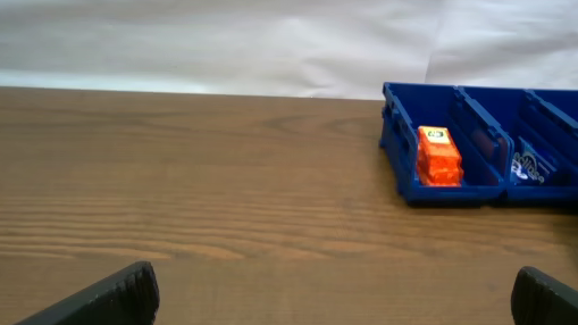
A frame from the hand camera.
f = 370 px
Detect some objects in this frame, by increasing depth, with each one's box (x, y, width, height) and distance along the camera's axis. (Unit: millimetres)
- orange package: [417, 126, 46, 60], 406 mm
- blue plastic bin: [380, 83, 129, 120], 406 mm
- blue white packet: [510, 136, 49, 49], 423 mm

